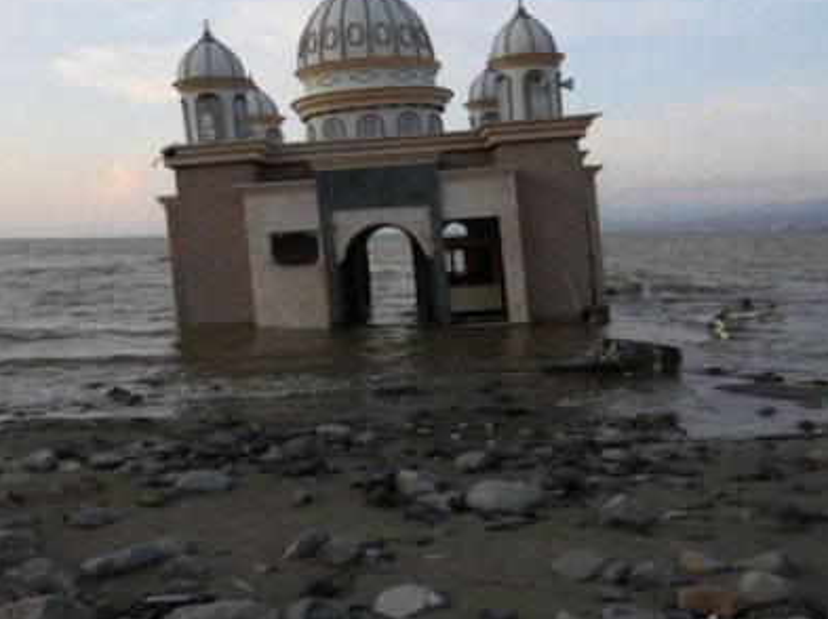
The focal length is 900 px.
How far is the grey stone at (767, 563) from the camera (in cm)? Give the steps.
Edges: (737, 561), (791, 568)
Physical size ~ 32.0 cm
Apparent size = sqrt((791 - 737)**2 + (568 - 561)**2) = 54 px
Depth = focal length * physical size / apparent size = 900 * 32.0 / 54 = 533.3 cm
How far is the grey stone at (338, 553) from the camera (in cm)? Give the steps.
Edges: (319, 551), (363, 551)
Physical size ~ 27.6 cm
Apparent size = 363 - 319 = 44 px
Depth = focal length * physical size / apparent size = 900 * 27.6 / 44 = 564.5 cm
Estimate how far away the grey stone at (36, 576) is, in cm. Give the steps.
Edges: (5, 576), (69, 574)
Physical size ~ 36.6 cm
Apparent size = sqrt((69 - 5)**2 + (576 - 574)**2) = 64 px
Depth = focal length * physical size / apparent size = 900 * 36.6 / 64 = 514.7 cm
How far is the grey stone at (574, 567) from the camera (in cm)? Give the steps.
Edges: (549, 564), (606, 564)
Physical size ~ 33.5 cm
Apparent size = 606 - 549 = 57 px
Depth = focal length * physical size / apparent size = 900 * 33.5 / 57 = 528.9 cm
